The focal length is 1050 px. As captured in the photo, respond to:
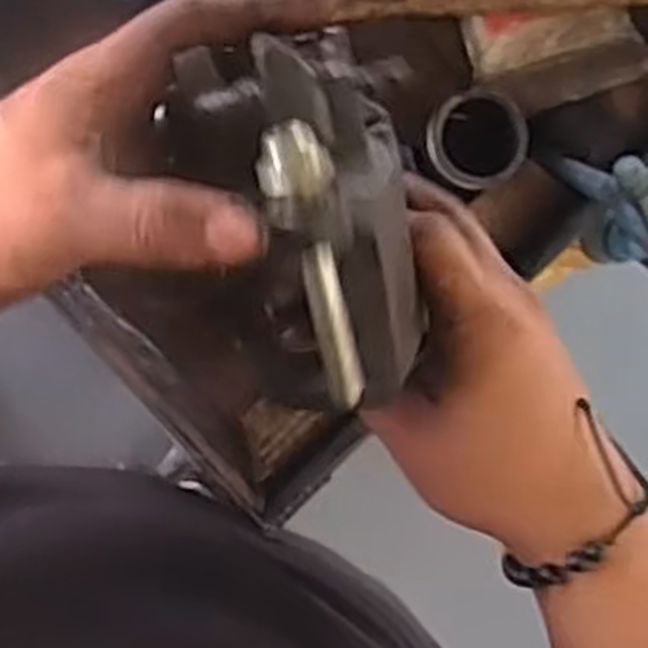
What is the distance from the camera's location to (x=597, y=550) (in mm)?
376

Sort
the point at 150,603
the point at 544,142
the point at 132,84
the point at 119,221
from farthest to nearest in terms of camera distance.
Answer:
1. the point at 544,142
2. the point at 150,603
3. the point at 132,84
4. the point at 119,221

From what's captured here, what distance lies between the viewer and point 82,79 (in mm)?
314

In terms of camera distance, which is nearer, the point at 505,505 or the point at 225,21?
the point at 225,21

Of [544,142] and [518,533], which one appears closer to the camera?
[518,533]

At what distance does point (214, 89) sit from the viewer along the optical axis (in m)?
0.327

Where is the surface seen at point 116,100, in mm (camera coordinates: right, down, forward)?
(-64, -69, 318)

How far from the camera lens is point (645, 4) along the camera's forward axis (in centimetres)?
59.0

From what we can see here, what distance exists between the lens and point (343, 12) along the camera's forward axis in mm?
558

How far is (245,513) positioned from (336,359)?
22.8cm

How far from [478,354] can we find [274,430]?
0.711 feet

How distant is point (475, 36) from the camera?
0.594 m

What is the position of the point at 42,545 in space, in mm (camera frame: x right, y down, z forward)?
(-113, 89, 415)

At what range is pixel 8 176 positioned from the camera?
292mm

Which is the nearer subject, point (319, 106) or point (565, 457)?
point (319, 106)

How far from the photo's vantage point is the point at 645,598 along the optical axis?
0.374 m

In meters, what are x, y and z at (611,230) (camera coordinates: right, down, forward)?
(0.154, -0.051, 0.595)

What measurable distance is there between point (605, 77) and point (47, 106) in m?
0.379

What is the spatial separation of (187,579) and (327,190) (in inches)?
6.84

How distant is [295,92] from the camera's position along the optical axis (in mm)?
323

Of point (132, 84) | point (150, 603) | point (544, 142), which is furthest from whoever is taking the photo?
point (544, 142)

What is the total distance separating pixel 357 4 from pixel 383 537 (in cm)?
64.4

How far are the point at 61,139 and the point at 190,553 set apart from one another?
19.5 centimetres
